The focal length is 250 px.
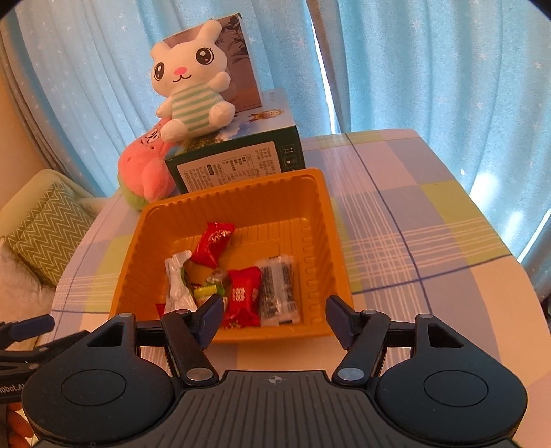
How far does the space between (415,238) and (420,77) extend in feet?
1.39

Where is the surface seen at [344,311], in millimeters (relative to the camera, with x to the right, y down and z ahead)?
(29, 31, 103)

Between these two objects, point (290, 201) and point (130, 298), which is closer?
point (130, 298)

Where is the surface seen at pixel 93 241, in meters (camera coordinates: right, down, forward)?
(-0.406, 0.006, 0.476)

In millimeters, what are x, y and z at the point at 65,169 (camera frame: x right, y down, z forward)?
(-1145, -375, 1029)

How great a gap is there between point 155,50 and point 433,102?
611mm

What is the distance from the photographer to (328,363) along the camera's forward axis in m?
0.24

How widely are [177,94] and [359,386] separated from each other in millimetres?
393

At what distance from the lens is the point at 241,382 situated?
5.4cm

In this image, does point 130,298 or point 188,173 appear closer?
point 130,298

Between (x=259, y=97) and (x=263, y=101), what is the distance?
40mm

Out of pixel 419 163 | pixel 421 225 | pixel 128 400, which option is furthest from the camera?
pixel 419 163

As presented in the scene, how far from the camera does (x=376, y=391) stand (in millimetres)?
50

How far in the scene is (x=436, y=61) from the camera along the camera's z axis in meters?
0.40

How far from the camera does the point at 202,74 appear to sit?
30.2 cm

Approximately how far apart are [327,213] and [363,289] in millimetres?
97

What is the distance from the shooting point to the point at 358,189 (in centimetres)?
40.1

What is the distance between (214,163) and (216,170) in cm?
1.3

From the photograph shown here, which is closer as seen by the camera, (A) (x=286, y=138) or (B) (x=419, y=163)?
(A) (x=286, y=138)

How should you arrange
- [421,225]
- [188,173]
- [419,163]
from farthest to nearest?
[419,163]
[188,173]
[421,225]

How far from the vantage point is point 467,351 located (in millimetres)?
56

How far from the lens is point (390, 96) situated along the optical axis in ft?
1.72

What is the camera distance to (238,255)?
0.35 m
